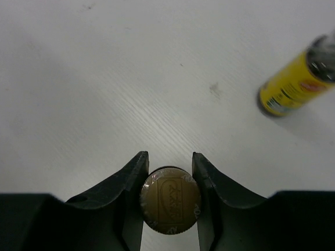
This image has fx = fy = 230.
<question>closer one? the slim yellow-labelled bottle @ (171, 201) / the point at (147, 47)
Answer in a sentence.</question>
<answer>Of the slim yellow-labelled bottle @ (171, 201) and the point at (147, 47), the camera is closer to the slim yellow-labelled bottle @ (171, 201).</answer>
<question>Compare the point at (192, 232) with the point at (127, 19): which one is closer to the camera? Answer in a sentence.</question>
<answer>Comparing the point at (192, 232) and the point at (127, 19), the smaller distance from the camera belongs to the point at (192, 232).</answer>
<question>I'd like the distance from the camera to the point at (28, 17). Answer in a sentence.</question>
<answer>The point at (28, 17) has a depth from the camera of 29.0 centimetres.</answer>
